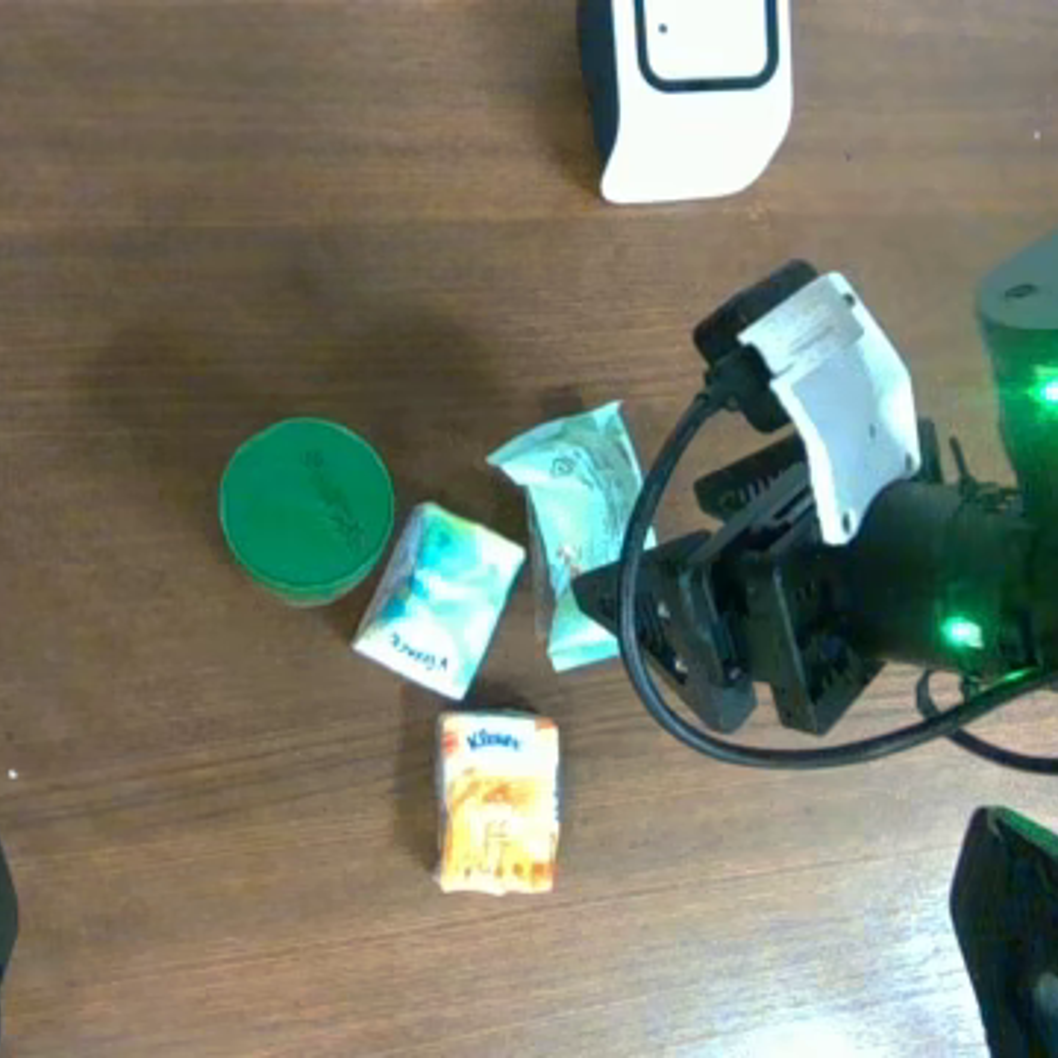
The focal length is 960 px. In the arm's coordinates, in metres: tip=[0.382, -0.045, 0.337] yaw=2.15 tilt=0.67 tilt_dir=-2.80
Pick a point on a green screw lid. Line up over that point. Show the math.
Green screw lid: pixel (307, 501)
Spot straight below the gripper: (343, 748)
Offset right in the picture ≈ -0.022 m
Offset up in the picture ≈ 0.094 m
Picture right, in the arm's axes = (cos(yaw), sin(yaw)) = (cos(2.15), sin(2.15)) = (-0.547, 0.837)
Picture up, in the arm's axes = (-sin(yaw), cos(yaw)) = (-0.837, -0.547)
Move = offset right * picture right + offset up * picture up = -0.022 * (-0.547, 0.837) + 0.094 * (-0.837, -0.547) = (-0.067, -0.070) m
Target = tip + move = (0.382, -0.045) + (-0.067, -0.070) = (0.315, -0.115) m
Length of the move = sqrt((-0.067)^2 + (-0.070)^2) = 0.097 m
Lined up before moving (within 0.02 m)? 0.097 >= 0.02, so no
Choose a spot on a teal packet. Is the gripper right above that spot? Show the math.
Teal packet: pixel (568, 459)
Spot straight below the gripper: (343, 748)
Offset right in the picture ≈ 0.090 m
Offset up in the picture ≈ 0.126 m
Picture right, in the arm's axes = (cos(yaw), sin(yaw)) = (cos(2.15), sin(2.15)) = (-0.547, 0.837)
Picture up, in the arm's axes = (-sin(yaw), cos(yaw)) = (-0.837, -0.547)
Move = offset right * picture right + offset up * picture up = 0.090 * (-0.547, 0.837) + 0.126 * (-0.837, -0.547) = (-0.155, 0.006) m
Target = tip + move = (0.382, -0.045) + (-0.155, 0.006) = (0.227, -0.039) m
Length of the move = sqrt((-0.155)^2 + 0.006^2) = 0.155 m
Lined up (within 0.02 m)? 0.155 >= 0.02, so no
